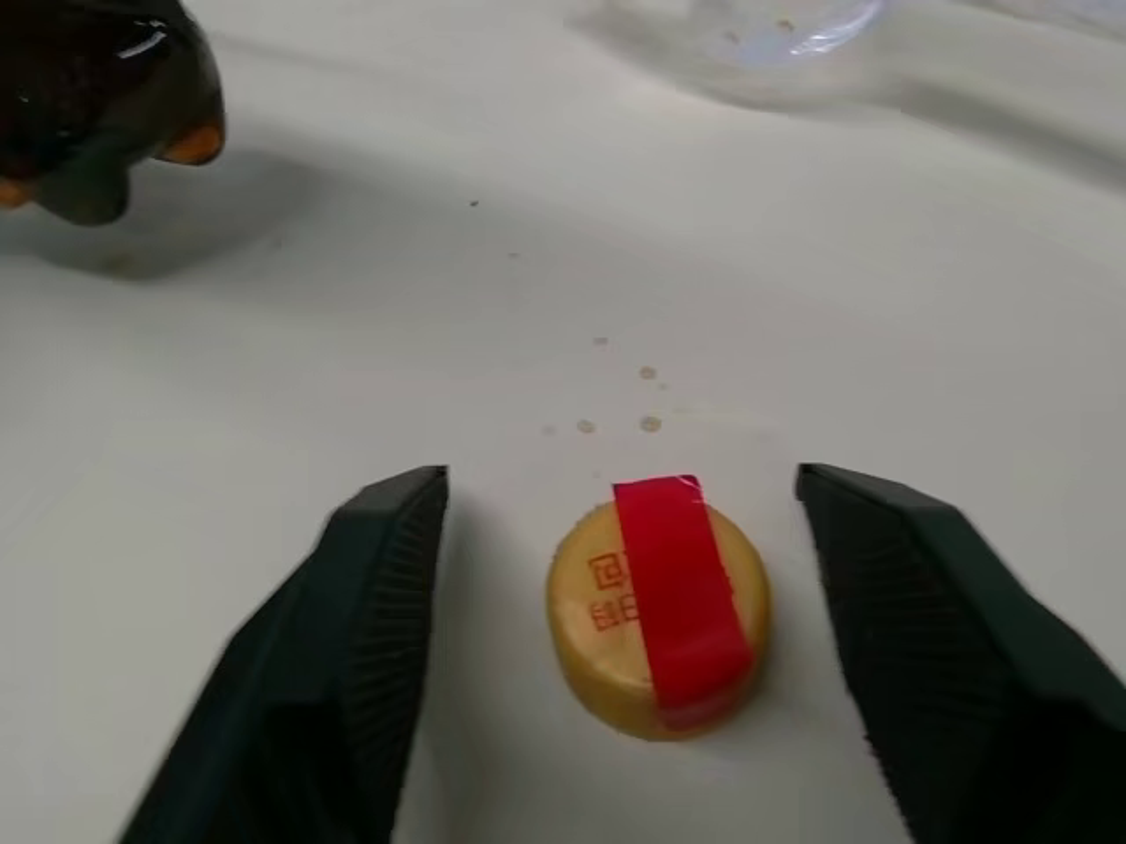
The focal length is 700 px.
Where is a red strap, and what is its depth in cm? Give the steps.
Location: (697, 649)
Opposite edges: (661, 479), (713, 716)
Span in the image = √((713 − 661)² + (716 − 479)²) = 243 px
Actual span ≈ 3.1 cm
Depth = focal length × actual span / span in the image = 700 × 3.1 / 243 = 8.9 cm
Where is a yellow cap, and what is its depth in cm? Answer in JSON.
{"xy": [592, 607], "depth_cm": 9.1}
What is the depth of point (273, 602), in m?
0.068
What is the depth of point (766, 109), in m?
0.203
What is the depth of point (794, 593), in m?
0.104
